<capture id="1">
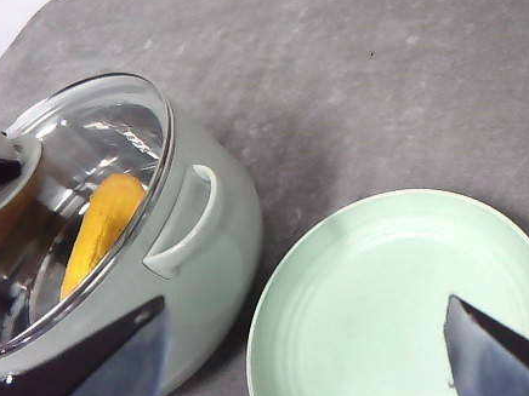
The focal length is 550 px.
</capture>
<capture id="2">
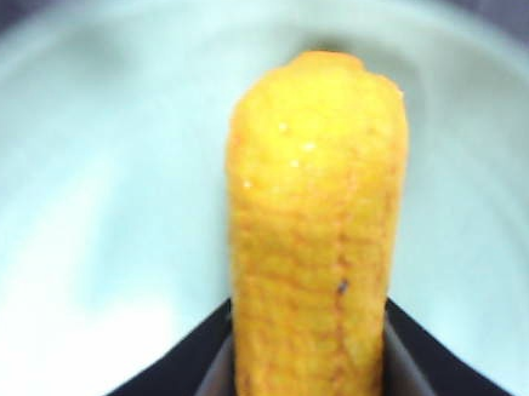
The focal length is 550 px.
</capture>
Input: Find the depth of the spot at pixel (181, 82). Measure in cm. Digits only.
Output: 13.9
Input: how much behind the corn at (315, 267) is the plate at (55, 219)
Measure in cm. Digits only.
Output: 4.6
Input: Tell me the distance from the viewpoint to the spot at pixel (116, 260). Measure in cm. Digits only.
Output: 15.0
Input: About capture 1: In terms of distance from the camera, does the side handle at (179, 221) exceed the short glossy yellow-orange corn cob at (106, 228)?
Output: No
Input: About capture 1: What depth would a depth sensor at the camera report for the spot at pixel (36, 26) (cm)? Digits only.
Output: 105.9
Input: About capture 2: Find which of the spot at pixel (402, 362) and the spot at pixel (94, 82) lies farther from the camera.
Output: spot at pixel (94, 82)
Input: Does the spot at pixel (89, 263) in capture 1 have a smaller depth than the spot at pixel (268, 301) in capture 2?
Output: No
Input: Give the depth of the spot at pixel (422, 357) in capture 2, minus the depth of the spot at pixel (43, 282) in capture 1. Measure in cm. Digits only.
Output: -39.8
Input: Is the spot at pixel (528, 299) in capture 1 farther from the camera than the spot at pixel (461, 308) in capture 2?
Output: Yes
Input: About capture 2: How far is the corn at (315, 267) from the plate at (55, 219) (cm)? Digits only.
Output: 7.9
